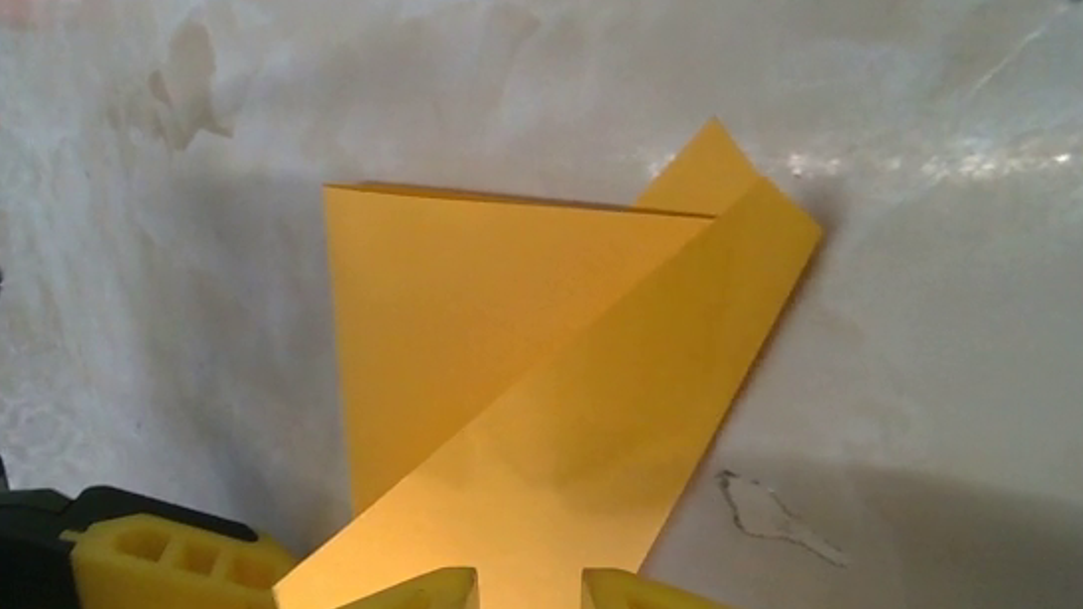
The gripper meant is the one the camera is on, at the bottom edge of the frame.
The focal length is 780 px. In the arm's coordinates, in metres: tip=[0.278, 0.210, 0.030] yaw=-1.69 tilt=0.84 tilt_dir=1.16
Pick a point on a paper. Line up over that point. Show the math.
Paper: at (546, 358)
Spot straight below the gripper: (619, 556)
Offset right in the image ≈ -0.010 m
Offset up in the image ≈ 0.026 m
Image right, in the arm's axes = (cos(yaw), sin(yaw)) = (cos(-1.69), sin(-1.69)) = (-0.119, -0.993)
Image up, in the arm's axes = (-sin(yaw), cos(yaw)) = (0.993, -0.119)
Move = offset right * image right + offset up * image up = -0.010 * (-0.119, -0.993) + 0.026 * (0.993, -0.119) = (0.027, 0.007) m
Goal = tip + move = (0.278, 0.210) + (0.027, 0.007) = (0.305, 0.217) m
Length of the move = sqrt(0.027^2 + 0.007^2) = 0.028 m
Already lined up (within 0.02 m)? 0.028 >= 0.02, so no
